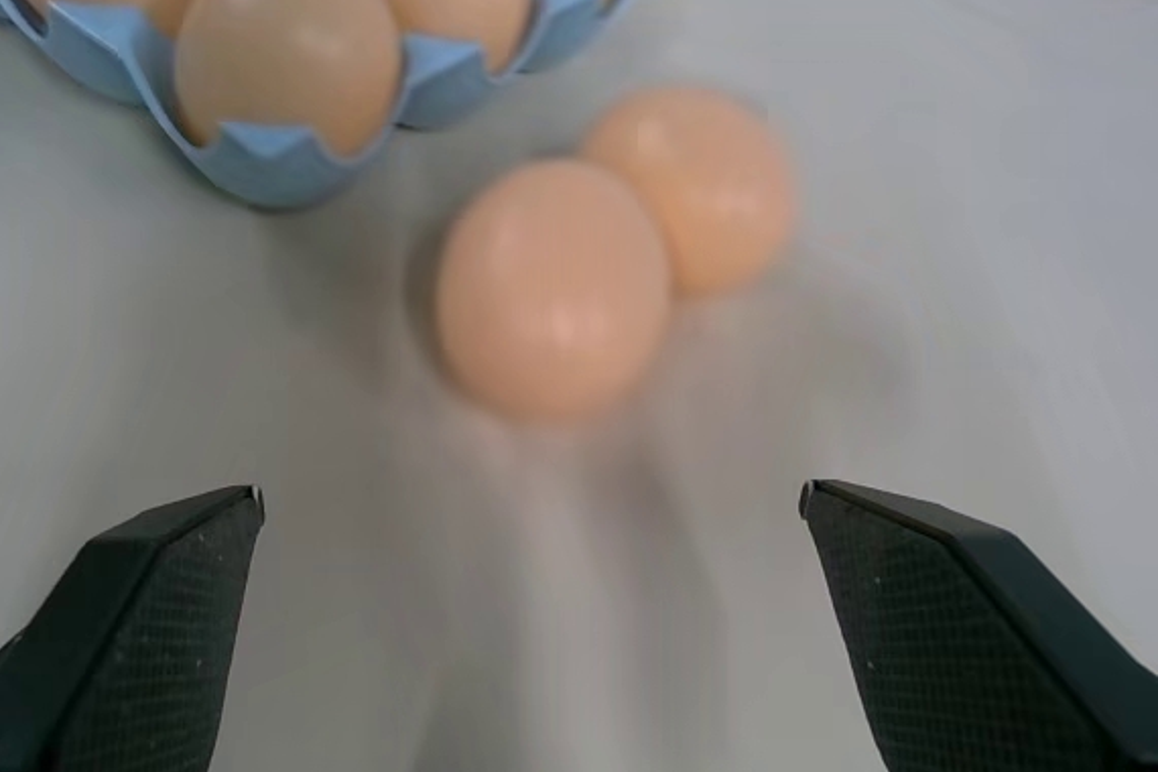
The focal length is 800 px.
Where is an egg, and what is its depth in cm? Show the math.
Position in the image: (703, 163)
Edge pixels: (641, 93), (765, 268)
Apparent size = sqrt((765 - 641)^2 + (268 - 93)^2) = 214 px
Real size: about 4.4 cm
Distance from the camera = focal length * real size / apparent size = 800 * 4.4 / 214 = 16.4 cm
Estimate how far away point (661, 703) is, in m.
0.136
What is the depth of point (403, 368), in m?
0.163
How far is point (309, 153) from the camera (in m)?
0.149
